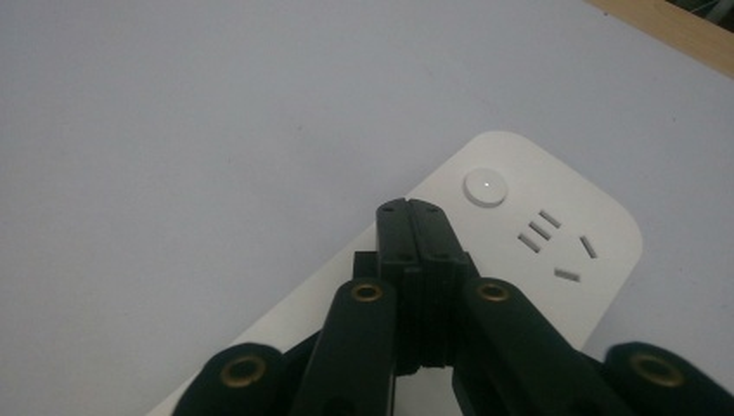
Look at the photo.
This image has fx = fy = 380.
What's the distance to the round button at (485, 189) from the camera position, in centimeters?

Maybe 12.7 cm.

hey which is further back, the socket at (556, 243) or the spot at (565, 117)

The spot at (565, 117) is deeper.

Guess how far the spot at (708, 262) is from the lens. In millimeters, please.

The depth is 158 mm.

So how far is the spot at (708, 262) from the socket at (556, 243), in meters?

I'd say 0.093 m.

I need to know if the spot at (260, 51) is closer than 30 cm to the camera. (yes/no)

Yes

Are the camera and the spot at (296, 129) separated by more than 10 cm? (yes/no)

Yes

